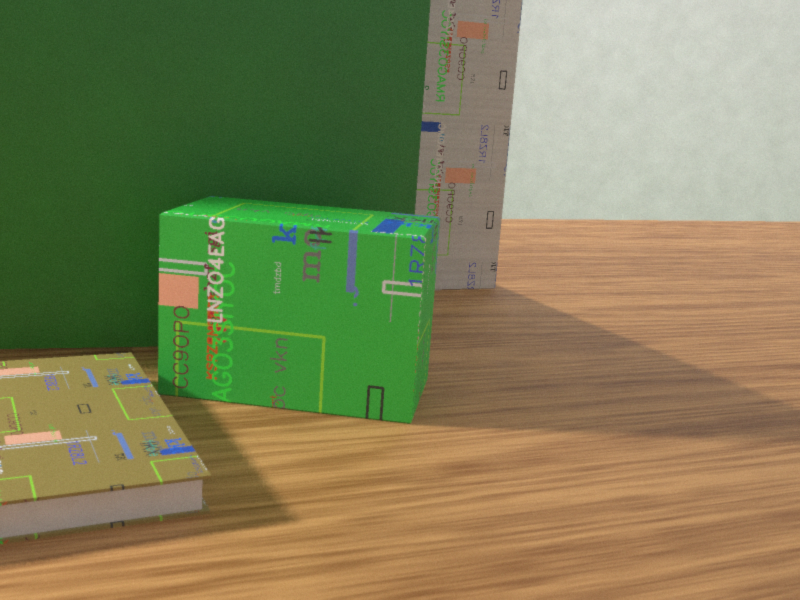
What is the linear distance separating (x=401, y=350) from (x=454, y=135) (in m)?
0.233

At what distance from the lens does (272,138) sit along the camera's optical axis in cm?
39.3

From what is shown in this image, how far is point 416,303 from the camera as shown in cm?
32.7

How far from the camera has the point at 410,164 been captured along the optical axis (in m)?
0.413

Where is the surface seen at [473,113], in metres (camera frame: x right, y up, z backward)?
(0.042, 0.107, -0.534)

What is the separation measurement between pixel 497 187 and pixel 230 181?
8.09 inches

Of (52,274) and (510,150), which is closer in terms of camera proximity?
(52,274)

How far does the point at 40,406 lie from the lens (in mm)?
299

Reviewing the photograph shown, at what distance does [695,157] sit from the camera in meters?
3.308

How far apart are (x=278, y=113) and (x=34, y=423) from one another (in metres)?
0.169

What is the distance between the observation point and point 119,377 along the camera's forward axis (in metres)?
0.331

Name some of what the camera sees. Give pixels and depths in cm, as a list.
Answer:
- box [296, 306]: 33.4 cm

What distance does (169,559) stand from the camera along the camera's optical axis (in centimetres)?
23.5

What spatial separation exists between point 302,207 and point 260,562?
0.552ft

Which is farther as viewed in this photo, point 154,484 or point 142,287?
point 142,287

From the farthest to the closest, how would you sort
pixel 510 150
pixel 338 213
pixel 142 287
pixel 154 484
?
1. pixel 510 150
2. pixel 142 287
3. pixel 338 213
4. pixel 154 484

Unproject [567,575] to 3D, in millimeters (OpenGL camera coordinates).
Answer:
(43, -71, -241)

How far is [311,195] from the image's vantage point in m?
0.404
